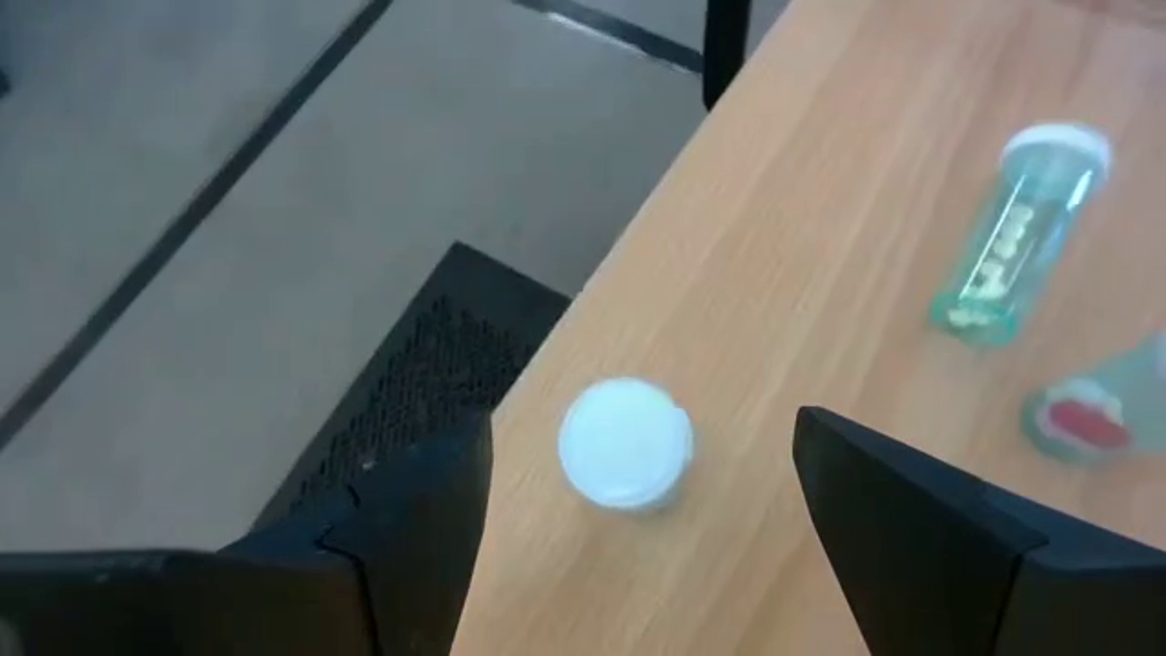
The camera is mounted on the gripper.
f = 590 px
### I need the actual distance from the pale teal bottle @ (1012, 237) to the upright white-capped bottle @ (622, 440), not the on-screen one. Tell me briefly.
About 14.2 cm, straight-line.

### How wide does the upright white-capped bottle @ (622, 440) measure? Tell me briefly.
Roughly 2.6 cm.

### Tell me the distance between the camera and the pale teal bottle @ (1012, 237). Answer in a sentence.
It's roughly 17.5 cm from the lens.

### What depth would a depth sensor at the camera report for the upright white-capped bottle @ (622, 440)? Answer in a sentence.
It's 11.9 cm away.

